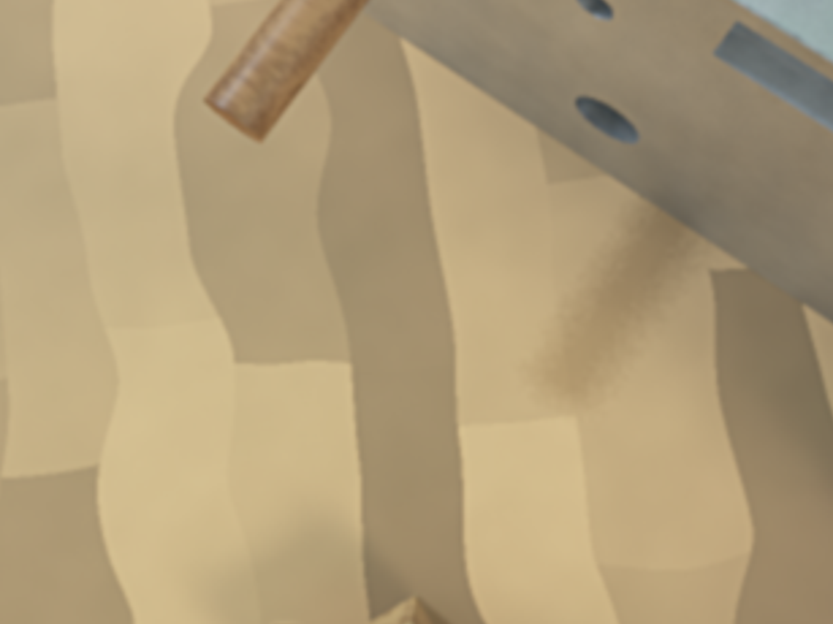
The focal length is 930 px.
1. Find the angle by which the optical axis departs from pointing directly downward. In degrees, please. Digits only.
6
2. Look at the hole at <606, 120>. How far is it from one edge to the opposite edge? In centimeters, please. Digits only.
2
